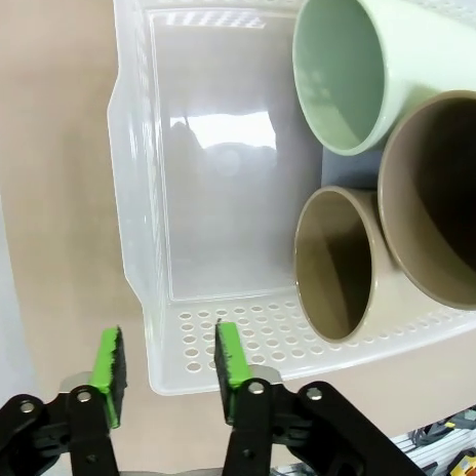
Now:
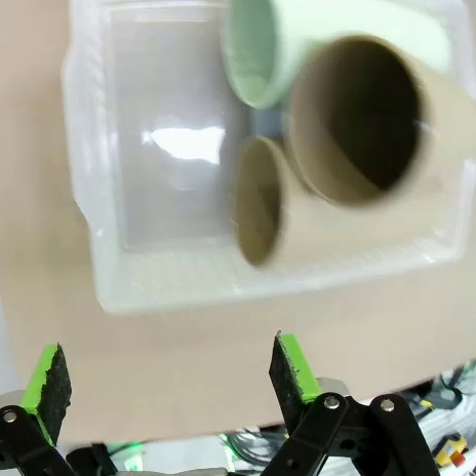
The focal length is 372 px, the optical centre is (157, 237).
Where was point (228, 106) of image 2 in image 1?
[293, 137]
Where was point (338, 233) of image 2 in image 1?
[412, 302]
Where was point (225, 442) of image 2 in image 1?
hidden
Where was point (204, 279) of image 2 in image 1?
[263, 346]
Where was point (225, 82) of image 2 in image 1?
[291, 109]
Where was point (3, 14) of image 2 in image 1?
[22, 17]
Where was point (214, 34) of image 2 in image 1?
[281, 50]
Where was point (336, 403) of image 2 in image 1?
on the gripper
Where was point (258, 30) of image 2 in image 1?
[334, 50]
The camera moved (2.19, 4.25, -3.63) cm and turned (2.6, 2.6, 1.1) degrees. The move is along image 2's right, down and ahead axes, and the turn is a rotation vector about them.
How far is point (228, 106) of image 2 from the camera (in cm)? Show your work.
In image 1: (293, 137)
Lens distortion: too large to triangulate
Estimated depth ≈ 25.9 cm
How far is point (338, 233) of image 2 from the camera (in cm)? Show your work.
In image 1: (412, 302)
Lens distortion: too large to triangulate
Estimated depth ≈ 20.5 cm
